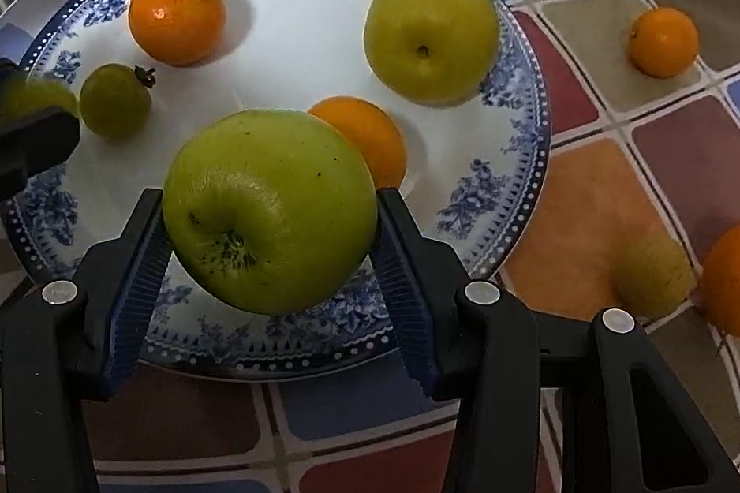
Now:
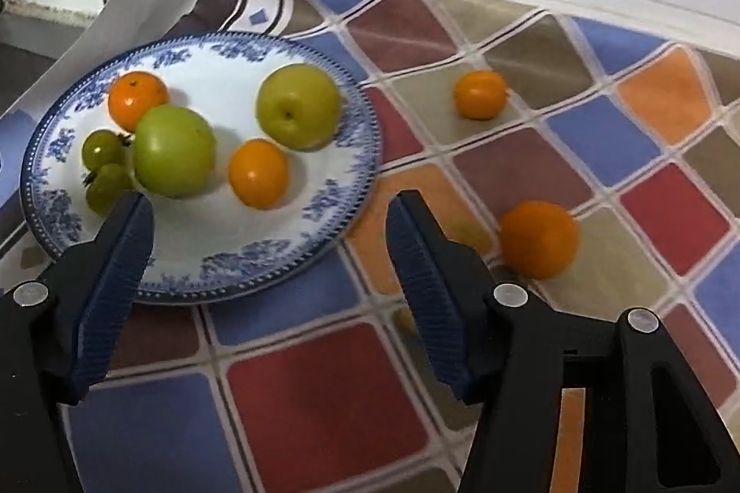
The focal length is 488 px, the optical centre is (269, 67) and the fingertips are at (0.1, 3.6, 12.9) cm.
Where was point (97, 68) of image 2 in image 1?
out of view
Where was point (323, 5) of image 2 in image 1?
out of view
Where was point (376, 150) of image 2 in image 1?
[544, 115]
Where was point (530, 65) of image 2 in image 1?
[704, 7]
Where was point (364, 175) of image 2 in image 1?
[530, 158]
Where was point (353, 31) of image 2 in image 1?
out of view
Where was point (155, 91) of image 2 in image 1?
out of view
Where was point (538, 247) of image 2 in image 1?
out of view
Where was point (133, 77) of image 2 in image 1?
out of view
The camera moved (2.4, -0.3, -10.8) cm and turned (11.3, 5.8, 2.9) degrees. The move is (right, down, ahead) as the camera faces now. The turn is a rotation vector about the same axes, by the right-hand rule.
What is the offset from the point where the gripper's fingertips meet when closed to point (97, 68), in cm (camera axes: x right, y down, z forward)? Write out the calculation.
In image 1: out of view, so can't triangulate
Depth by eye ≈ 34.9 cm
Right of the camera ≈ -12.9 cm
Down from the camera ≈ 0.0 cm
Offset = (right, down, depth) − fingertips = (-12.9, 0.0, 34.9) − (0.1, 3.6, 12.9) = (-13.0, -3.6, 22.0) cm
Would closing now pinch that exact spot? no
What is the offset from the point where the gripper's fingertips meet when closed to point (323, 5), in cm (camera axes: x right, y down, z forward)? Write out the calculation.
In image 1: out of view, so can't triangulate
Depth by eye ≈ 38.1 cm
Right of the camera = (x − centre x) × depth / focal length = (323 − 269) × 38.1 / 488 = 4.2 cm
Down from the camera = (y − centre y) × depth / focal length = (5 − 67) × 38.1 / 488 = -4.8 cm
Offset = (right, down, depth) − fingertips = (4.2, -4.8, 38.1) − (0.1, 3.6, 12.9) = (4.1, -8.4, 25.2) cm
Would closing now pinch that exact spot? no
